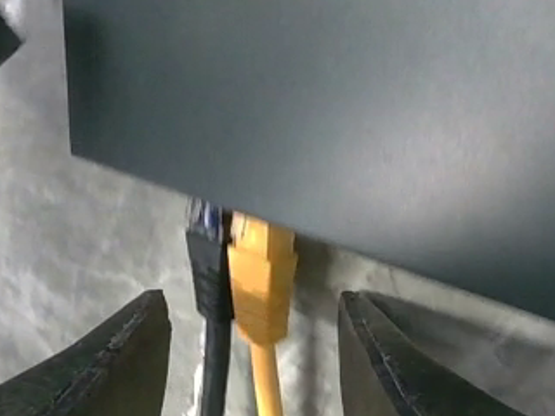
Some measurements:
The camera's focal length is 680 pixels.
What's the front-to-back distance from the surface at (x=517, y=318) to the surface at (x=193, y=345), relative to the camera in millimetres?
Something like 72 millimeters.
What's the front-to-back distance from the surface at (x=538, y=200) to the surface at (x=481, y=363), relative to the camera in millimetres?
Something like 42 millimeters.
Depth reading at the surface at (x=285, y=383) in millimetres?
Estimated at 172 millimeters.
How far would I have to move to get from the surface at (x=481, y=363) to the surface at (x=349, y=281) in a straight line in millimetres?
About 33 millimeters apart.
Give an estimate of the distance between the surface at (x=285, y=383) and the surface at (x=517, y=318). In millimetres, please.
About 69 millimeters, straight-line.
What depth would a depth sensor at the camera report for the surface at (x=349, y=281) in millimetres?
Depth: 150 millimeters.
